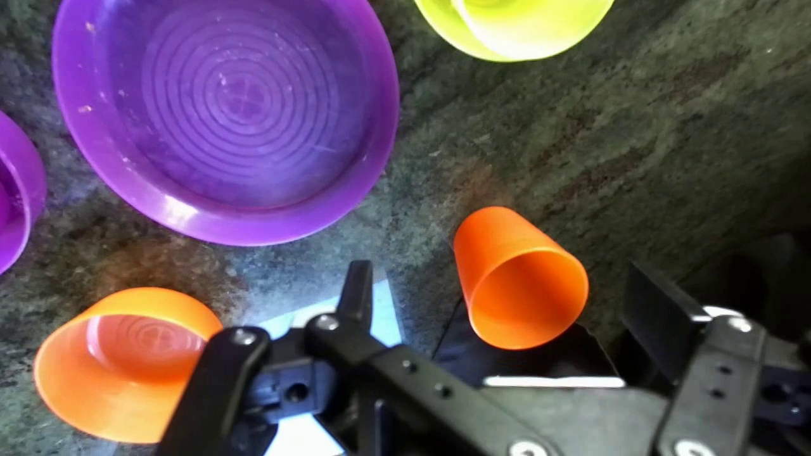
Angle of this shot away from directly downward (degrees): 29 degrees
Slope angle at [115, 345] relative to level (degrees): 8 degrees
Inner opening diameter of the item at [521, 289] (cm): 7.1 centimetres
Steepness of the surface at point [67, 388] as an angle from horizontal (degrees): 76 degrees
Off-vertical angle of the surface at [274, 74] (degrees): 89 degrees
